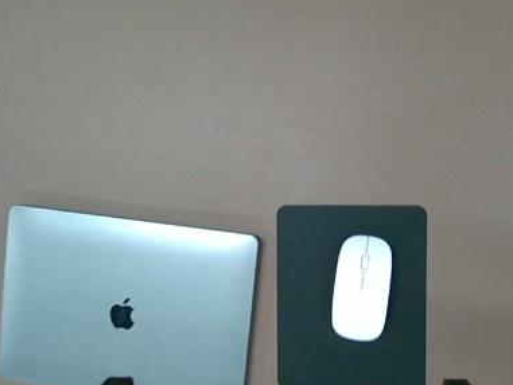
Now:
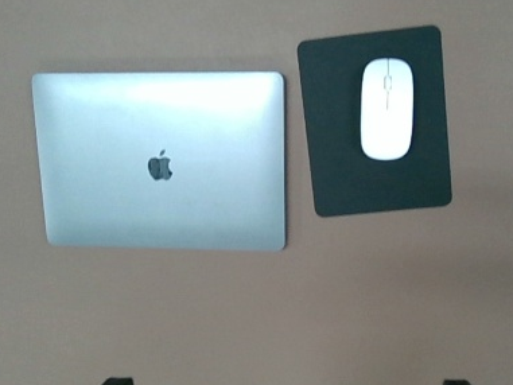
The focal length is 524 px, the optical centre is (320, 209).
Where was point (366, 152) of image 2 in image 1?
[336, 330]
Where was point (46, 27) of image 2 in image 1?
[33, 161]
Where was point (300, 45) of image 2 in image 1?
[281, 209]
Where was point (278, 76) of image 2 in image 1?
[252, 239]
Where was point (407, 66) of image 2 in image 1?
[387, 246]
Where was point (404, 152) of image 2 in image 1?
[377, 335]
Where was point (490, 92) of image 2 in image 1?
[475, 282]
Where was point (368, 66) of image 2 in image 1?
[346, 241]
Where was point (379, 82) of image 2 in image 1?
[355, 260]
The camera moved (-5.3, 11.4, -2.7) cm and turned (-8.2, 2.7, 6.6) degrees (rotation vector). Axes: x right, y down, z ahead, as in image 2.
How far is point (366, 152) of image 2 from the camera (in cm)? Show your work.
Same point in image 1: (336, 330)
Lens distortion: small
Corrected for the turn = (336, 330) rotated by (8.2, -2.7, -6.6) degrees = (320, 252)
Parallax in y = 252 - 152 = 100 px
Pixels from centre = 252 - 209 = 43 px
Depth = (focal length × move down - pixels from centre × move ahead) / parallax = (524 × 11.4 - 43 × (-2.7)) / 100 = (5973.6 - (-116.1)) / 100 = 6089.7 / 100 = 60.9 cm
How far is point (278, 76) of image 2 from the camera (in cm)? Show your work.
Same point in image 1: (252, 239)
Lens distortion: small
Corrected for the turn = (252, 239) rotated by (8.2, -2.7, -6.6) degrees = (226, 173)
Parallax in y = 173 - 76 = 97 px
Pixels from centre = 173 - 209 = -36 px
Depth = (focal length × move down - pixels from centre × move ahead) / parallax = (524 × 11.4 - (-36) × (-2.7)) / 97 = (5973.6 - 97.2) / 97 = 5876.4 / 97 = 60.6 cm
